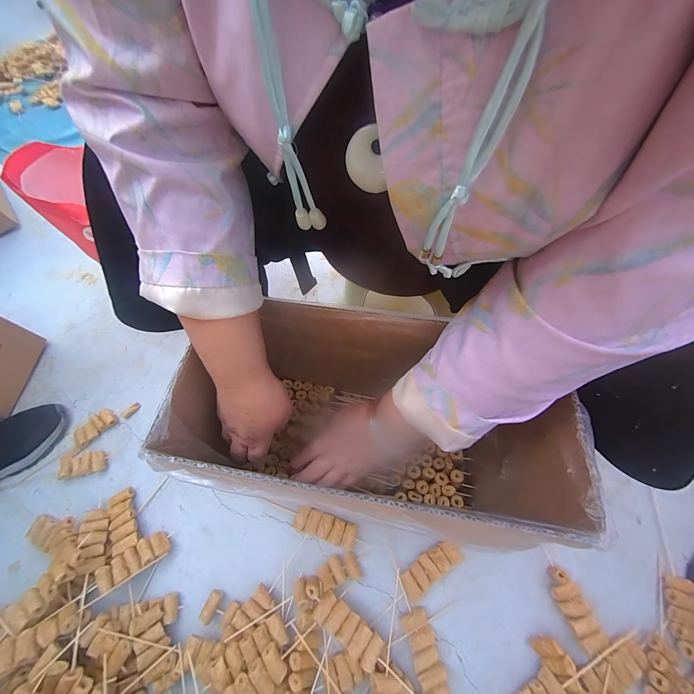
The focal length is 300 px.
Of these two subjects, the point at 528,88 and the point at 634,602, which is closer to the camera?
the point at 528,88

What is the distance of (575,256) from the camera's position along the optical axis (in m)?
0.171

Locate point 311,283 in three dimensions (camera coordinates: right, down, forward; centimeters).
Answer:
(-5.6, -9.9, 46.6)

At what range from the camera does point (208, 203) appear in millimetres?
224

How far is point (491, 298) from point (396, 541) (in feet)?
1.444

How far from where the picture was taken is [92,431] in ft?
1.962

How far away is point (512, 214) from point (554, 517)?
26.9 centimetres

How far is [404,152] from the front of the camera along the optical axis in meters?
0.159

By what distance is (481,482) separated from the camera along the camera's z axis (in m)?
0.451

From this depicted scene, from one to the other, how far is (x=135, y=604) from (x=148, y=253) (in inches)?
21.54

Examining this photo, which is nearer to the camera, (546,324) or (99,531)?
(546,324)

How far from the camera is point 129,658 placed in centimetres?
41.4

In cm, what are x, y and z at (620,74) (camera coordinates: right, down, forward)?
(9.7, -9.7, 10.6)

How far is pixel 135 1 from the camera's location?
6.07 inches

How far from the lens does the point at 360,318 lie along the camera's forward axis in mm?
339

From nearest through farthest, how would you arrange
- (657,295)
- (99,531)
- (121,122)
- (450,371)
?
(657,295) < (121,122) < (450,371) < (99,531)

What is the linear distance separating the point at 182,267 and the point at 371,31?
0.607 feet

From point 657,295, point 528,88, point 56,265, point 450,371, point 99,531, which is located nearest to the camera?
point 528,88

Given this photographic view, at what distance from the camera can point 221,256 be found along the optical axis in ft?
0.783

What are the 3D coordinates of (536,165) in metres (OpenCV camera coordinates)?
(0.088, -0.084, 0.139)

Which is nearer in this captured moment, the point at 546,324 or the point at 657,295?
the point at 657,295

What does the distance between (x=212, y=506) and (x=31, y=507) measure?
333 mm

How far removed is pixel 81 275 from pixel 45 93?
118.3 centimetres
